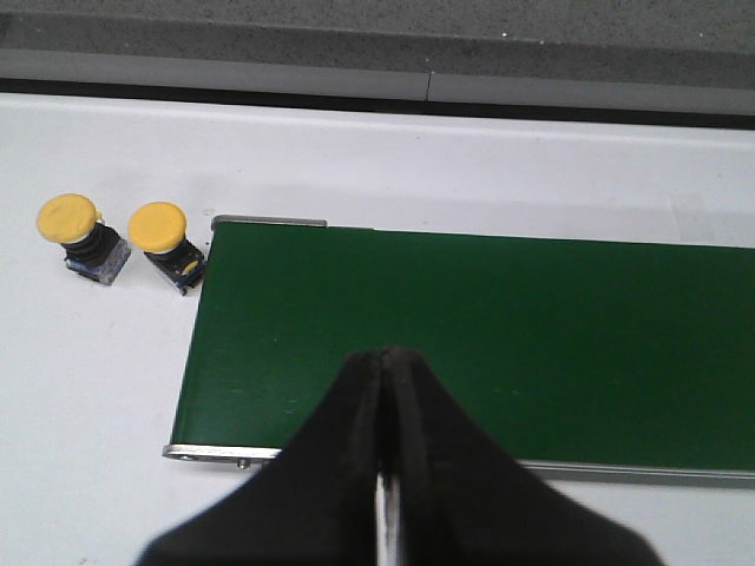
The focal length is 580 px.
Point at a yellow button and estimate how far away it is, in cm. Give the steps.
Pixel: (158, 223)
Edges: (129, 227), (185, 227)
Apparent span = 185 - 129 = 56 px
True span ≈ 3.6 cm
Depth = focal length × true span / apparent span = 580 × 3.6 / 56 = 37.3 cm
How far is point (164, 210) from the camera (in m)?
0.392
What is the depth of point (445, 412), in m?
0.089
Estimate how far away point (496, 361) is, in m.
0.357
